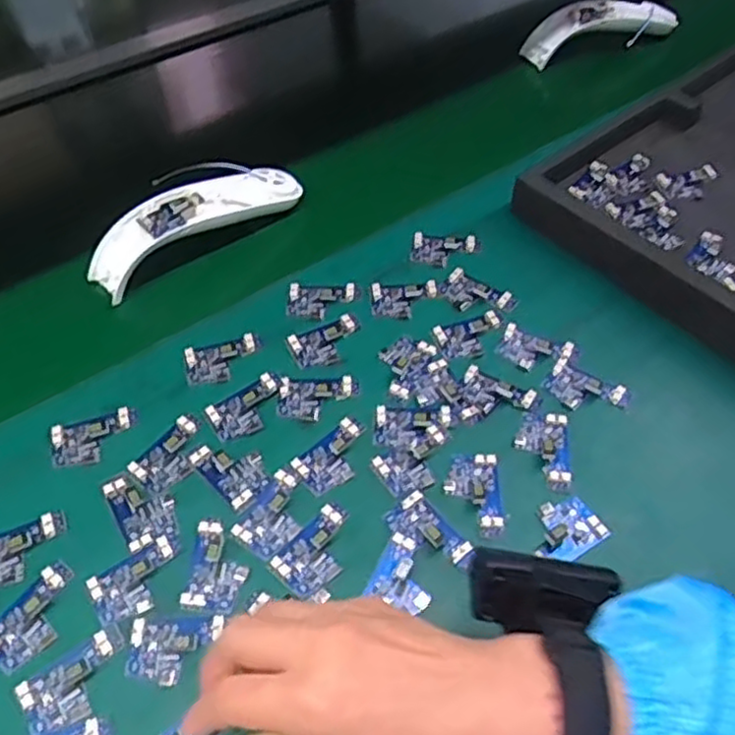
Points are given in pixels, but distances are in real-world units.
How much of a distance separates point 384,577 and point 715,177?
47.6 centimetres

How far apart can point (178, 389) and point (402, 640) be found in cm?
27.6

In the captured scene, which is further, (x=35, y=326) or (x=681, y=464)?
(x=35, y=326)

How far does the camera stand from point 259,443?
0.487m

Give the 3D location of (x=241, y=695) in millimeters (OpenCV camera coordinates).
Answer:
(-53, 137, 299)

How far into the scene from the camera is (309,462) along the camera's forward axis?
47.9 cm

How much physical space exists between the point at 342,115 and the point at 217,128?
80.4 centimetres

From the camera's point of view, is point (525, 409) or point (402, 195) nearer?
point (525, 409)

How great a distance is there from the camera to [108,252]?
1.906 ft

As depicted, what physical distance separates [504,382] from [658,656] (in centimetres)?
24.1

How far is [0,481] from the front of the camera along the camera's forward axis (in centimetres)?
46.6

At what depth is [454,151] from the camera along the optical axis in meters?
0.814

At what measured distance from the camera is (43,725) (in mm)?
379

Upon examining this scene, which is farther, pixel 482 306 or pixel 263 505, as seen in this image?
pixel 482 306

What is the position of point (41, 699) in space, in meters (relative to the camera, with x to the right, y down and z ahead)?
(-0.177, 0.180, 0.387)

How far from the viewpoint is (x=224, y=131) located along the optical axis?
7.862 feet

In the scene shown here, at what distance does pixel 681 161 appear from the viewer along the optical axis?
2.247ft

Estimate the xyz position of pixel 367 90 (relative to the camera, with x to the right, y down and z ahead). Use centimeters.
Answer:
(0.0, -68.0, 172.2)

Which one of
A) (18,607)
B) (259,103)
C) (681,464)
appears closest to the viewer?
(18,607)

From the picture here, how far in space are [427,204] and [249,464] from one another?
0.417m

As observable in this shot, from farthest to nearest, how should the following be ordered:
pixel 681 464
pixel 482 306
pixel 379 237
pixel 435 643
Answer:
pixel 379 237, pixel 482 306, pixel 681 464, pixel 435 643

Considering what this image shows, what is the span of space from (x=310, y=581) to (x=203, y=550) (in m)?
0.070

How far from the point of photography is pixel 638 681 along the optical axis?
30.5 centimetres
